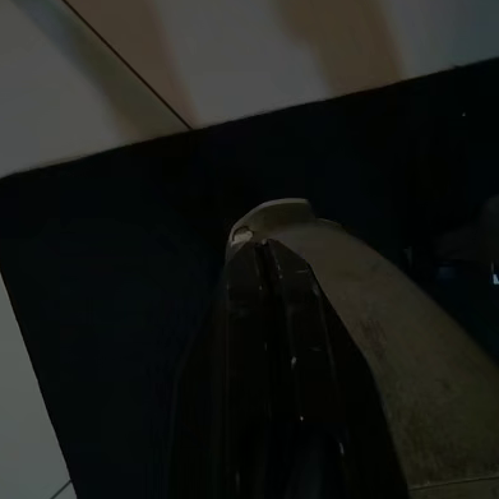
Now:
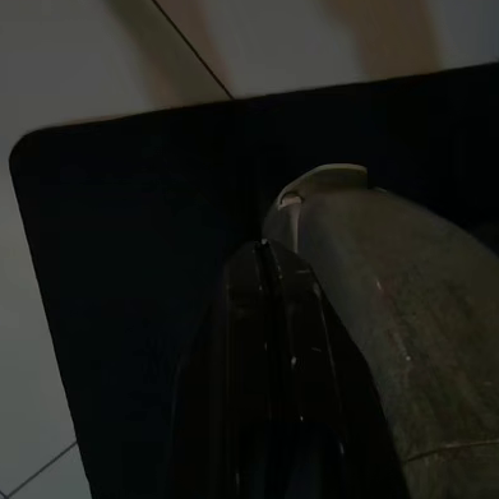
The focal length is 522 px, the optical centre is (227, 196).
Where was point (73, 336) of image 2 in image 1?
[57, 375]
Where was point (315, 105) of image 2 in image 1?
[275, 127]
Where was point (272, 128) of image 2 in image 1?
[234, 154]
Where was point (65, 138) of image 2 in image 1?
[33, 182]
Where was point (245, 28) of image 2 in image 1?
[198, 60]
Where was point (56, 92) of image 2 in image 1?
[21, 139]
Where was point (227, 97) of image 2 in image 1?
[186, 128]
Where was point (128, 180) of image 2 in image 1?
[97, 218]
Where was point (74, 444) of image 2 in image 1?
[69, 483]
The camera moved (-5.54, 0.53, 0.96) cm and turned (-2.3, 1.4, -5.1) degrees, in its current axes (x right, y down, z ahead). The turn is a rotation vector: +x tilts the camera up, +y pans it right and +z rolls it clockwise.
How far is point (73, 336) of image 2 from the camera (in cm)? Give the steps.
Same point in image 1: (57, 375)
Lens distortion: small
With the camera's turn undone = (57, 375) rotated by (2.3, -1.4, 5.1) degrees = (31, 337)
Shift in x = 31 − 73 = -42 px
Pixels from centre = 31 − 227 = -196 px
Depth = (focal length × move right − pixels from centre × move ahead) ÷ shift = (522 × (-5.54) − (-196) × 0.96) ÷ (-42) = (-2891.88 − (-188.16)) ÷ (-42) = -2703.72 ÷ (-42) = 64.4 cm
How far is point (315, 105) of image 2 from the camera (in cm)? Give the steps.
Same point in image 1: (275, 127)
Lens distortion: small
With the camera's turn undone = (275, 127) rotated by (2.3, -1.4, 5.1) degrees = (269, 110)
Shift in x = 269 − 315 = -46 px
Pixels from centre = 269 − 227 = 42 px
Depth = (focal length × move right − pixels from centre × move ahead) ÷ shift = (522 × (-5.54) − 42 × 0.96) ÷ (-46) = (-2891.88 − 40.32) ÷ (-46) = -2932.2 ÷ (-46) = 63.7 cm
